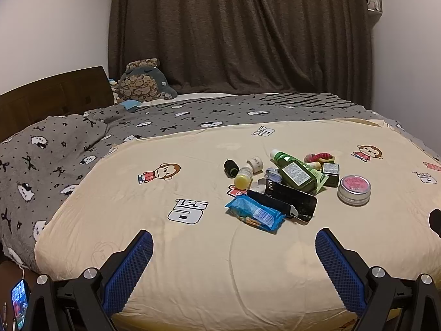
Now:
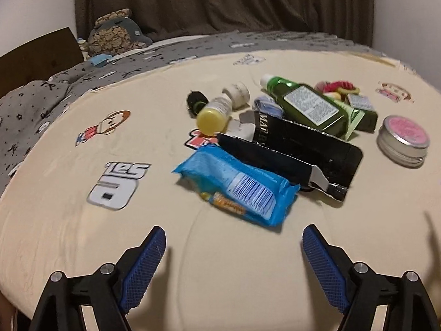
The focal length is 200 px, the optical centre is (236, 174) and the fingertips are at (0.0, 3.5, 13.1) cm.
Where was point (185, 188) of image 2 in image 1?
[230, 215]
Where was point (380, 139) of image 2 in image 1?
[338, 190]
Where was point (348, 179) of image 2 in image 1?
[311, 212]
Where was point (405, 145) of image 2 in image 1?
[351, 193]
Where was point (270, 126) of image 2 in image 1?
[273, 186]
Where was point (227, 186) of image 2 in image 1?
[252, 213]
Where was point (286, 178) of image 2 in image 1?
[279, 211]
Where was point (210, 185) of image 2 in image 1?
[244, 213]
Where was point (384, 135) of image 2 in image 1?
[340, 188]
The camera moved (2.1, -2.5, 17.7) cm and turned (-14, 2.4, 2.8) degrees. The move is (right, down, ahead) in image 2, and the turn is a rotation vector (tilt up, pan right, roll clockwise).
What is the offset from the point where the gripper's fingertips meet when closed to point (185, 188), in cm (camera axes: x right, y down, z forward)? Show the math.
Match in image 1: (230, 215)
Lens distortion: small
Corrected for the turn = (230, 215) rotated by (14, -2.4, -2.8) degrees = (223, 166)
Parallax in x = 223 - 185 = 38 px
Pixels from centre = 223 - 236 = -13 px
Depth = (focal length * move right - pixels from centre * move ahead) / parallax = (200 * 2.1 - (-13) * 17.7) / 38 = (420 - (-230.1)) / 38 = 650.1 / 38 = 17.1 cm
Right of the camera = (x - centre x) * depth / focal length = (185 - 236) * 17.1 / 200 = -4.4 cm
Down from the camera = (y - centre y) * depth / focal length = (188 - 174) * 17.1 / 200 = 1.2 cm
Offset = (right, down, depth) - fingertips = (-4.4, 1.2, 17.1) - (0.0, 3.5, 13.1) = (-4.4, -2.3, 4.0) cm
Is that point where the fingertips would close? no
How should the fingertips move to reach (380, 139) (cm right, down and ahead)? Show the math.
Match in image 1: (338, 190)
Lens distortion: too large to triangulate
Estimated depth: about 18.1 cm
Right of the camera: about 16.4 cm
Down from the camera: about -4.1 cm
Offset = (right, down, depth) - fingertips = (16.4, -4.1, 18.1) - (0.0, 3.5, 13.1) = (16.4, -7.6, 5.0) cm
Is that point where the fingertips would close? no
